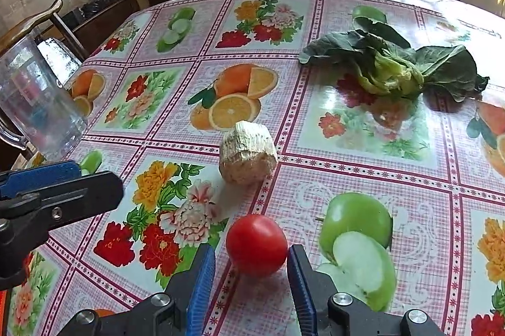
**Estimate the tomato near 257,250's real width, not how big it looks in the image. [inches] Digits only.**
1.1

**What's the depth to the pale cut chunk near 248,152? [inches] Digits only.**
5.6

**which one is more distant the tomato near 257,250 or the table near 432,165**
table

